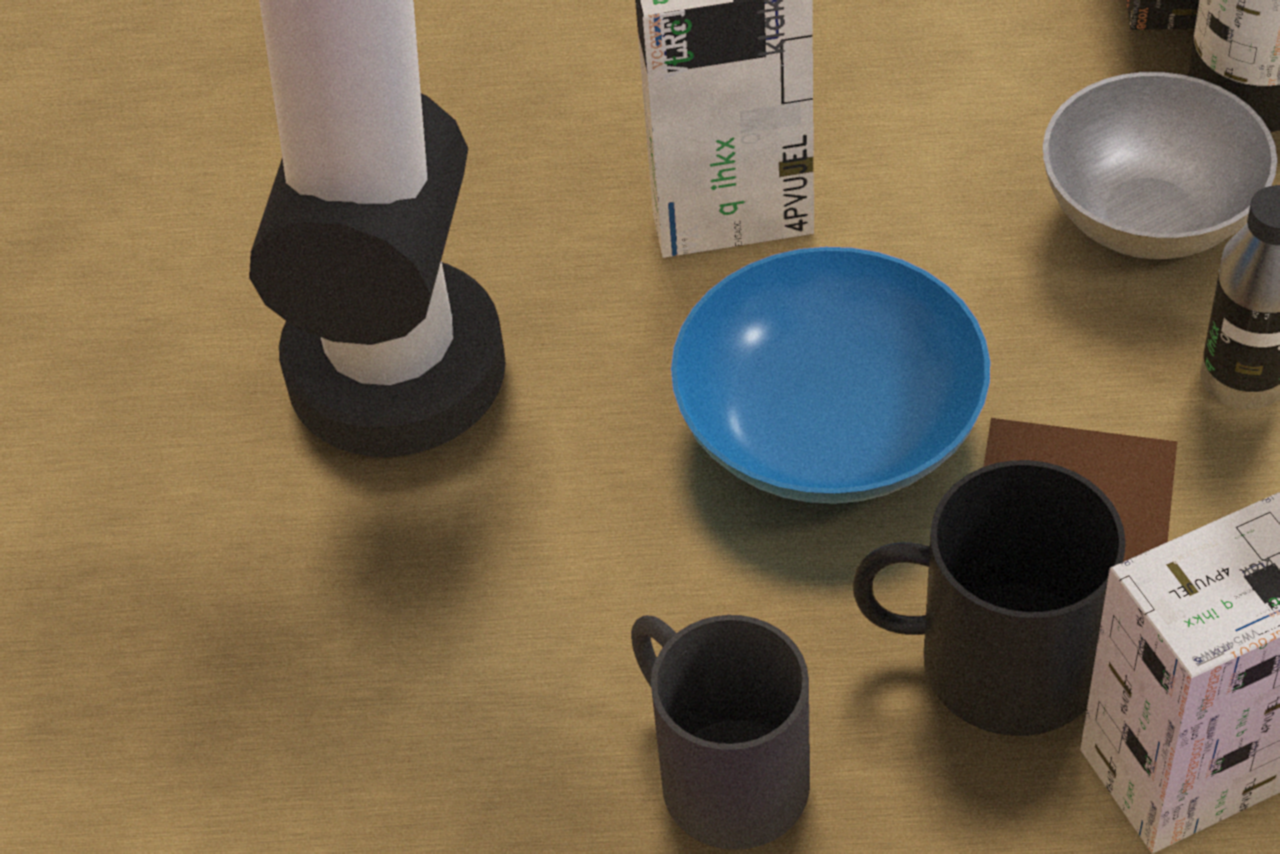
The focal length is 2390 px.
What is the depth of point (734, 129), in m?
1.33
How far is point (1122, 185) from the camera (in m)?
1.41
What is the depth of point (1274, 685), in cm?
106.9
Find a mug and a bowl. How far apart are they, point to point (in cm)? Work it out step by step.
Mug: pixel (1013, 564), depth ~ 123.1 cm
Bowl: pixel (830, 373), depth ~ 133.9 cm
Gap across the image ~ 13.2 cm
Depth gap = 133.9 - 123.1 = 10.8 cm
Total distance = sqrt(gap across the image**2 + depth gap**2) = sqrt(13.2**2 + 10.8**2) = 17.1 cm
